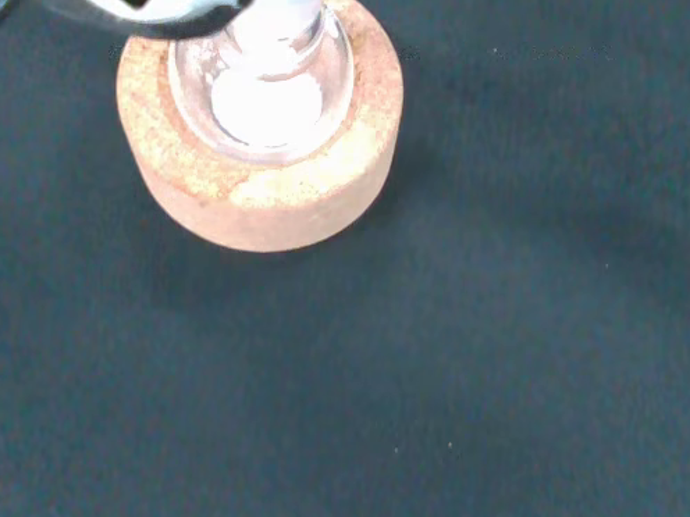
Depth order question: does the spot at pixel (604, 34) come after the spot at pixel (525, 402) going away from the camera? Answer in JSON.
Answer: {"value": true}
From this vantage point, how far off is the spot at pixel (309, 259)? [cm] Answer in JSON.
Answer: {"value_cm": 24.9}
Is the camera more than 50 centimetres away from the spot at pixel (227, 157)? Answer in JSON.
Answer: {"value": false}
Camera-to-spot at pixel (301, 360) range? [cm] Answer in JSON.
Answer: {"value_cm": 23.8}
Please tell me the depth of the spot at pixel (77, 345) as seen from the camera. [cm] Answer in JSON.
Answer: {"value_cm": 23.6}
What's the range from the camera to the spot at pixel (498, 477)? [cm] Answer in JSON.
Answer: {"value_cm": 23.0}
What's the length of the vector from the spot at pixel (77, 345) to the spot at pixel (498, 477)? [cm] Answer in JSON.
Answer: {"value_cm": 12.1}
